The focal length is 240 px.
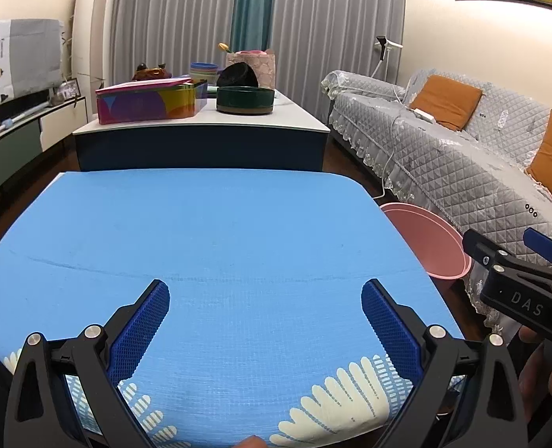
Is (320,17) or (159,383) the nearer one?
(159,383)

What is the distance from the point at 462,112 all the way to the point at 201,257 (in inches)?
63.10

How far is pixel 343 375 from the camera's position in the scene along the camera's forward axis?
0.183 m

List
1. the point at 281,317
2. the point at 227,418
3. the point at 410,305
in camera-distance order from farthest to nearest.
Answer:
the point at 410,305
the point at 281,317
the point at 227,418

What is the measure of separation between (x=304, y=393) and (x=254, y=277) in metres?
0.141

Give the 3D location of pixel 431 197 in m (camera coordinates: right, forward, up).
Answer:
(0.579, 0.765, 0.092)

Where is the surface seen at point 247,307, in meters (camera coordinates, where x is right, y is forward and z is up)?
(-0.029, 0.238, -0.086)

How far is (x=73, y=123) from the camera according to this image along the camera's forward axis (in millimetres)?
1148

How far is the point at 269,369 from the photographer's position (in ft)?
0.608

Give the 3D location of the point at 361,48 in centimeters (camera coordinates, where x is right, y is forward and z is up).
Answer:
(86.6, 179.9, 170.3)

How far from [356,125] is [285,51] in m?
1.135

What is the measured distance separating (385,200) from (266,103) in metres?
0.855

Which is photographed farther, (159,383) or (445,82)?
(445,82)

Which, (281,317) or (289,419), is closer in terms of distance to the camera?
(289,419)

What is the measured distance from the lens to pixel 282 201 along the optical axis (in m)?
0.407

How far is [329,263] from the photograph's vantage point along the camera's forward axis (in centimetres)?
30.3

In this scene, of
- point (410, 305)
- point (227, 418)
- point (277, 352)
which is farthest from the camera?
point (410, 305)

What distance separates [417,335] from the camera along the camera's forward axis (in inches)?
2.66

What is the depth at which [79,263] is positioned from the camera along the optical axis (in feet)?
0.773

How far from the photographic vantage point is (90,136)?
1.279 ft

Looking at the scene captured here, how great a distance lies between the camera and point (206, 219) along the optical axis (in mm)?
346

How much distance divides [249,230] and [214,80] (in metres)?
0.777

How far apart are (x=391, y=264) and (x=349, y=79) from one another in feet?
5.653
